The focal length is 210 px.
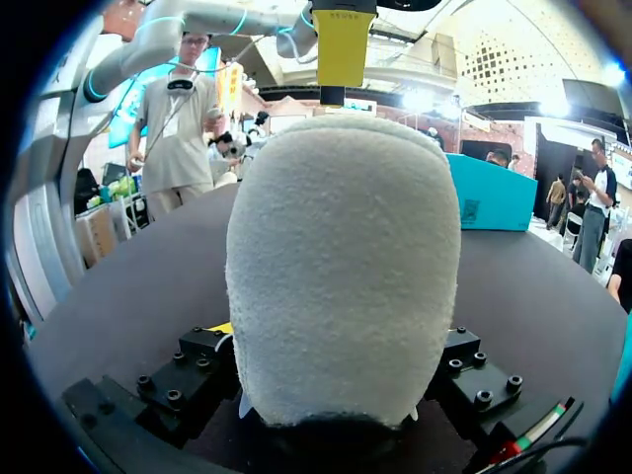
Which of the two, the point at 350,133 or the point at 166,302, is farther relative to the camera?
the point at 166,302

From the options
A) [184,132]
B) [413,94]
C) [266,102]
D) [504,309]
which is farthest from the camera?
[266,102]

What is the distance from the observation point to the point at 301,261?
46 millimetres

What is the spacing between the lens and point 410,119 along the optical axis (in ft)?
17.193

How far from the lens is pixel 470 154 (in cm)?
435.6

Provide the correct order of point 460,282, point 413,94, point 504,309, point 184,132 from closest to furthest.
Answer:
point 504,309 < point 460,282 < point 184,132 < point 413,94

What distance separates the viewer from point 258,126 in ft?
8.641

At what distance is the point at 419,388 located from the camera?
0.157ft

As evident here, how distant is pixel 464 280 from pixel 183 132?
1083 millimetres

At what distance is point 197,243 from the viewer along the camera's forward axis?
0.867 ft

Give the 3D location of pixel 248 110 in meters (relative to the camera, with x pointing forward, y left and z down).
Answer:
(5.030, 2.492, -4.042)

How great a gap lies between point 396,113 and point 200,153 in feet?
20.933

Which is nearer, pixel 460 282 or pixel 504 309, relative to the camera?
pixel 504 309

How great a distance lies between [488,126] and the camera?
3956 millimetres

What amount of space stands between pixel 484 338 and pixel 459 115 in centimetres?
680.4

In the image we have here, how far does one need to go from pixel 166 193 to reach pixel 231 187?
0.381 meters

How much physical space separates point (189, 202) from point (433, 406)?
670 mm

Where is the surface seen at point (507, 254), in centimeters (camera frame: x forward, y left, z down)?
(25.2, -29.3, 1.9)

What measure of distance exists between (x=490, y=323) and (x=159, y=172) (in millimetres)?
1123

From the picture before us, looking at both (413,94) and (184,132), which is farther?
(413,94)

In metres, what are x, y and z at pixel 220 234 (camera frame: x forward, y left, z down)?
(0.295, 0.172, -0.013)

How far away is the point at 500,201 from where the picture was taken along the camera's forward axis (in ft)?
1.066

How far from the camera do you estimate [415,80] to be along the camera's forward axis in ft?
14.448
